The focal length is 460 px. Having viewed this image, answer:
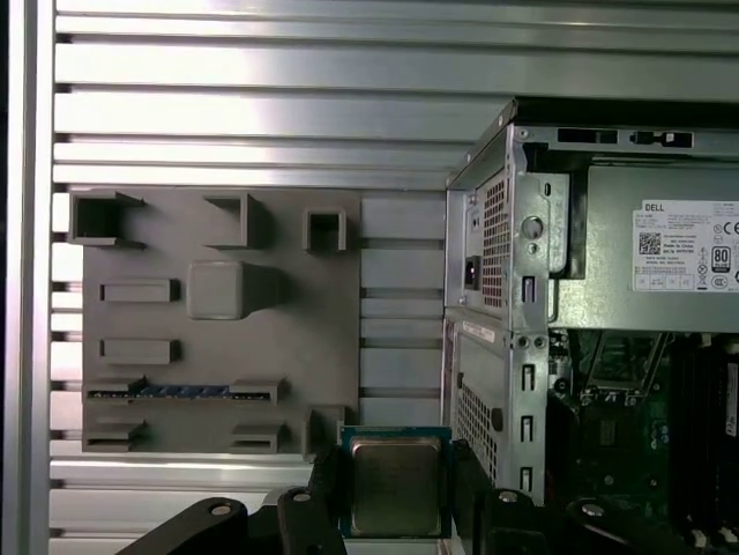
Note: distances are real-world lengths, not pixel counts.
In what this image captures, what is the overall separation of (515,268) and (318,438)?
0.714 feet

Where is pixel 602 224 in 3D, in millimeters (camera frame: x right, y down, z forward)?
(107, -27, 209)

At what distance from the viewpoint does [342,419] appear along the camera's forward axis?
35.0 cm

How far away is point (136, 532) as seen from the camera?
36.4cm

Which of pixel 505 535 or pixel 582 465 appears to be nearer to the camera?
pixel 505 535

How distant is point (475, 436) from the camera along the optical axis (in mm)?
252

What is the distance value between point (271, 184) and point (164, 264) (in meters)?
0.105

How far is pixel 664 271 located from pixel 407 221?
194 millimetres

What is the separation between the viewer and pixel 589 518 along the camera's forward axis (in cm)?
10.1

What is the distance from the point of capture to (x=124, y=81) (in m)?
0.364

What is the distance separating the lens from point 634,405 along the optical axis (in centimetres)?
35.1

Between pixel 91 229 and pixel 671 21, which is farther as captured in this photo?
pixel 671 21

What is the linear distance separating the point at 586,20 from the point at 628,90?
0.067 m

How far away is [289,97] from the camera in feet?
1.197

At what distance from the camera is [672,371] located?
351mm

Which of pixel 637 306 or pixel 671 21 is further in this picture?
pixel 671 21

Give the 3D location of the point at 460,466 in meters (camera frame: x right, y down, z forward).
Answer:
(0.027, 0.054, 0.134)
